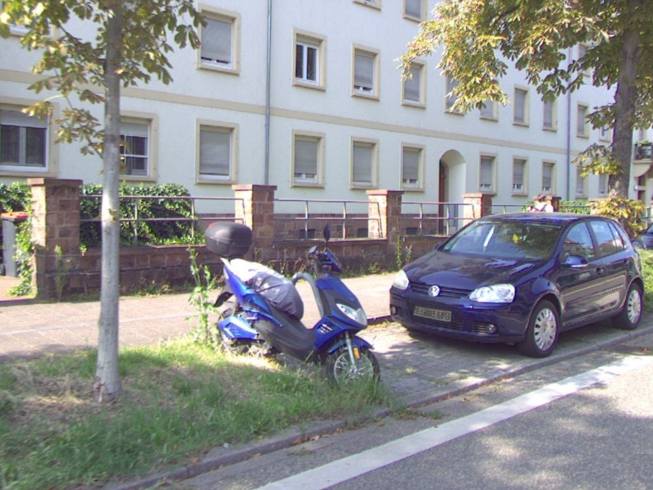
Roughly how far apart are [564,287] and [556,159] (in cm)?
2679

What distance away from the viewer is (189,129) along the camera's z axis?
16993 mm

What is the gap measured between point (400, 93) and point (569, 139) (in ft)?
43.9

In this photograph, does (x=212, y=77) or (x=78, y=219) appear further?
(x=212, y=77)

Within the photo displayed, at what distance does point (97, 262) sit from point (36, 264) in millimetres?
826

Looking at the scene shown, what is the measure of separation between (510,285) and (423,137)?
59.2ft

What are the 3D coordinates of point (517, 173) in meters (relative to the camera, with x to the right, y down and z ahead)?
(8.24, -3.05, 30.22)

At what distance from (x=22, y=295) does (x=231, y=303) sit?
3917mm

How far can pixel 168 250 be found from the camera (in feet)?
31.7

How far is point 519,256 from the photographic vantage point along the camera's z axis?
25.5 feet

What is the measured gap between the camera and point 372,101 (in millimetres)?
22476

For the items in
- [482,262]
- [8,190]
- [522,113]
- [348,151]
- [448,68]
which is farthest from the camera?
[522,113]

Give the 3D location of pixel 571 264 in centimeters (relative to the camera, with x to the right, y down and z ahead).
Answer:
(273, 19, 794)

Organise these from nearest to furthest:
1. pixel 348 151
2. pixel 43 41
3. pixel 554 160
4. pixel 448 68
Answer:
pixel 43 41 < pixel 448 68 < pixel 348 151 < pixel 554 160

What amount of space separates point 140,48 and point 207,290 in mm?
2508

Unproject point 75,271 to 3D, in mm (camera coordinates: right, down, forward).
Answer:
(-3383, 355, 8493)

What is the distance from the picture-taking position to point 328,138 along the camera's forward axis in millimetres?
20992

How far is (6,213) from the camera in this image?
10.4 meters

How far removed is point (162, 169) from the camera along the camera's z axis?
1642 centimetres

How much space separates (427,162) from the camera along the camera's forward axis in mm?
24974

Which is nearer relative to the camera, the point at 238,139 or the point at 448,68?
the point at 448,68

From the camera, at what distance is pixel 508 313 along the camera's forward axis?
7.08 meters

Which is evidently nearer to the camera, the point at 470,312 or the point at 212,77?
the point at 470,312
